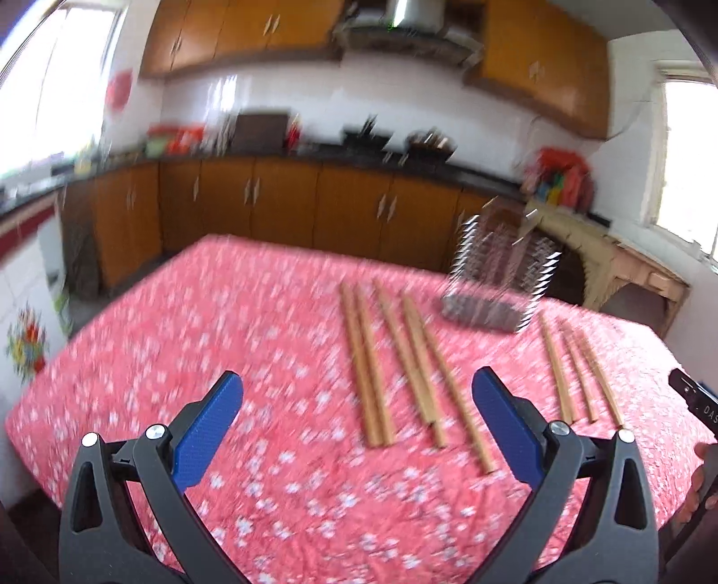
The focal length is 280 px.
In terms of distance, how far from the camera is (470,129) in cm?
160.5

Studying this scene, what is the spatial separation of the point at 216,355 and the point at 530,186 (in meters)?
2.144

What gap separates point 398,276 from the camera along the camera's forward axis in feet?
1.525

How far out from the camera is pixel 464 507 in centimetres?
14.6

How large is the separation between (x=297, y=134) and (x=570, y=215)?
170.3cm

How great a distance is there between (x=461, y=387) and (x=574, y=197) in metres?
1.909

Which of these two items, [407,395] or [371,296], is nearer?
[407,395]

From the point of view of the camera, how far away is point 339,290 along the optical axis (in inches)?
15.67

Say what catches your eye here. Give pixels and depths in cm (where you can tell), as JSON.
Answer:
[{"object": "chopsticks", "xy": [412, 373], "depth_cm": 26.6}, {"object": "kitchen cupboards", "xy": [278, 198], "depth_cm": 140.5}, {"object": "red table", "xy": [180, 360], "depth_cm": 22.7}, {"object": "wire holder", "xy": [498, 274]}]

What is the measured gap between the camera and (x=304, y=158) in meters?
1.296

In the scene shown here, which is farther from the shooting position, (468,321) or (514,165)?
(514,165)

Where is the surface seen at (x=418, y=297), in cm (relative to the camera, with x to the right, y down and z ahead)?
(9.2, 0.8, 41.5)

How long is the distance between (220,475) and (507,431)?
18.1 cm

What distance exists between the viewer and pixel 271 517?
12.7cm

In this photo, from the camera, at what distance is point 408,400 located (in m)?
0.238

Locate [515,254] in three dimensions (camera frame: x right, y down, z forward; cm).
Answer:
(21.3, -5.1, 33.2)

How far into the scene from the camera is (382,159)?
1.399 metres

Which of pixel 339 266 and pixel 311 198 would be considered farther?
pixel 311 198
